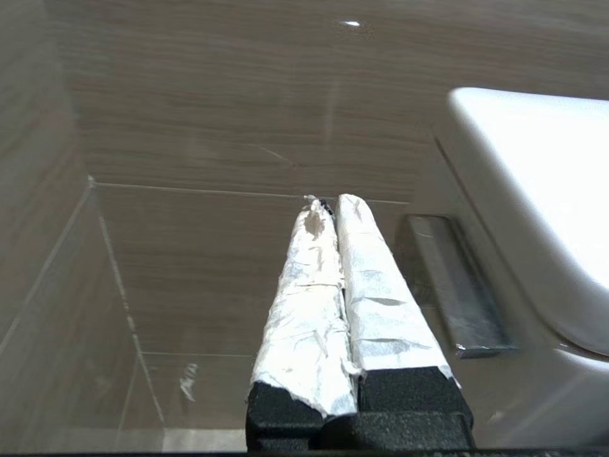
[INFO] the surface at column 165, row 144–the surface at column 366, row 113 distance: 7 inches
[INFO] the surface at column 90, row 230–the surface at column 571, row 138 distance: 16 inches
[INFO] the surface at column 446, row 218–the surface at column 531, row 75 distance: 9 inches
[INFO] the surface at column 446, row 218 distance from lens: 9 inches
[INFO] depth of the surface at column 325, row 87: 14 inches
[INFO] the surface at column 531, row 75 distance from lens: 15 inches
